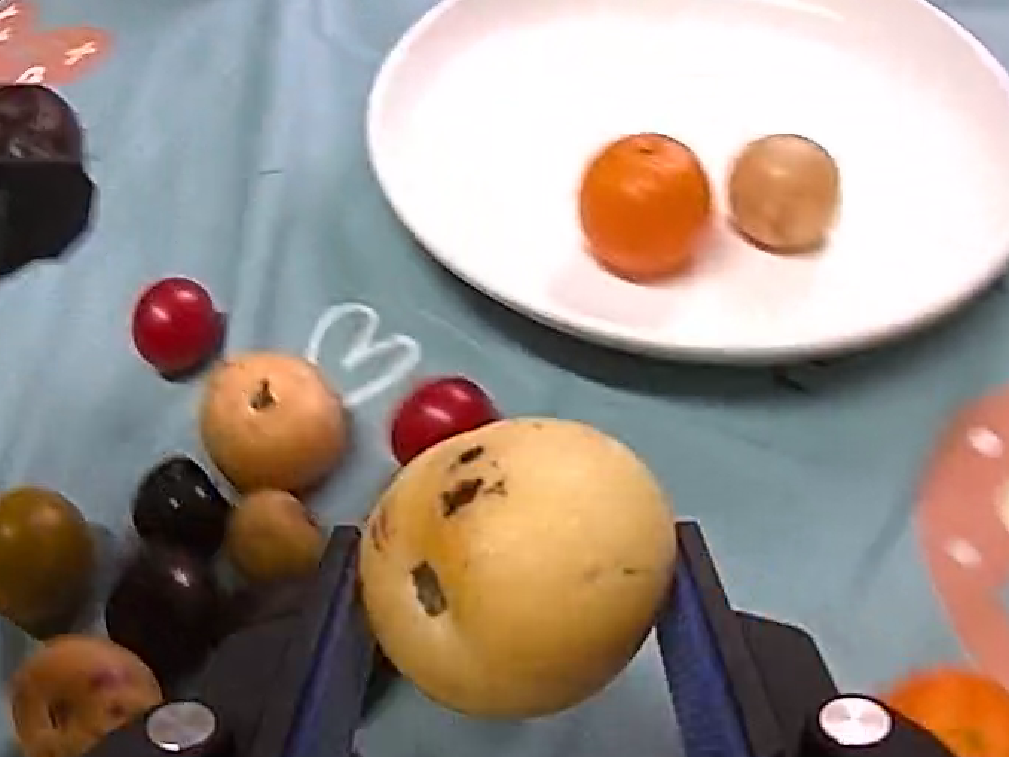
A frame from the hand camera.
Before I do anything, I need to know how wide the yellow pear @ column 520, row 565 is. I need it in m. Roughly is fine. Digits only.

0.04

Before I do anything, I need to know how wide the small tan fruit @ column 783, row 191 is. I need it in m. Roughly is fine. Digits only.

0.04

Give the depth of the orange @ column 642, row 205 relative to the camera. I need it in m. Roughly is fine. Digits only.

0.28

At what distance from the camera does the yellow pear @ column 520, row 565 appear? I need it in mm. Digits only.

94

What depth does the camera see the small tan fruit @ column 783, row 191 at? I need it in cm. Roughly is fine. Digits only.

29

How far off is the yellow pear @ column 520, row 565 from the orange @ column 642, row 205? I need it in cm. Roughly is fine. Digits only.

20

